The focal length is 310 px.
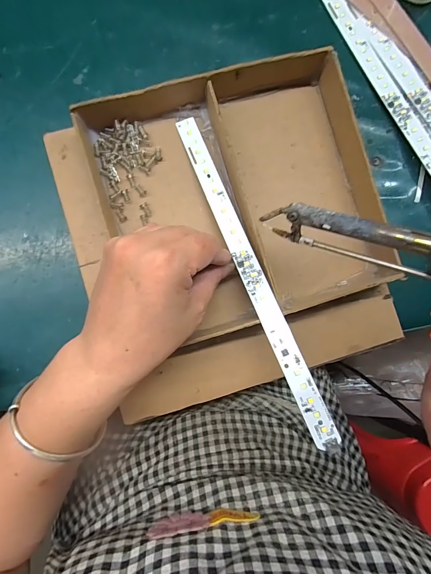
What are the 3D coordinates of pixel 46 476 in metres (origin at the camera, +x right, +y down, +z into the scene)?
(-0.113, 0.127, 0.210)

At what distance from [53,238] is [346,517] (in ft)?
1.008

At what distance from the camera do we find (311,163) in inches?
11.47

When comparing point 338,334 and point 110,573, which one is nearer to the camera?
point 110,573

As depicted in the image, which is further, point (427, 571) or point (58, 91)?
point (58, 91)

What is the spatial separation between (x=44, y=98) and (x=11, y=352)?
22.3 centimetres

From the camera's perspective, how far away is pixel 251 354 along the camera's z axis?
267 millimetres

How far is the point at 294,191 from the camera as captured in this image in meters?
0.286

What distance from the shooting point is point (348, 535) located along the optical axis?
20.0cm

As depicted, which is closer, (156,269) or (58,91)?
(156,269)

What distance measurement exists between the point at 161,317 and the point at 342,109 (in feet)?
0.785

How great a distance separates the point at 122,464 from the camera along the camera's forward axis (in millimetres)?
301

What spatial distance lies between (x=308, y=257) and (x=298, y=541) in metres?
0.200

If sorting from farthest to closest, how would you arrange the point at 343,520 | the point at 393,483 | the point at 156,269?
the point at 393,483
the point at 343,520
the point at 156,269

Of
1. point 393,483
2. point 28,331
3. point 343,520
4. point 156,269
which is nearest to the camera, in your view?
point 156,269

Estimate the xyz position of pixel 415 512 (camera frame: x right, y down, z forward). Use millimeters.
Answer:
(357, 403, 560)

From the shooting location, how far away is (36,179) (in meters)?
0.272

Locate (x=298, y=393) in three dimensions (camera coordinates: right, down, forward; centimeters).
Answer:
(5.9, 7.6, 22.2)

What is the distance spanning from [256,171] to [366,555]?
288 millimetres

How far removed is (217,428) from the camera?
0.302 meters

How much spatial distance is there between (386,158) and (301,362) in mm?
217

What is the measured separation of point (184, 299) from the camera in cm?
19.3

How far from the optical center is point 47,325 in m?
0.263
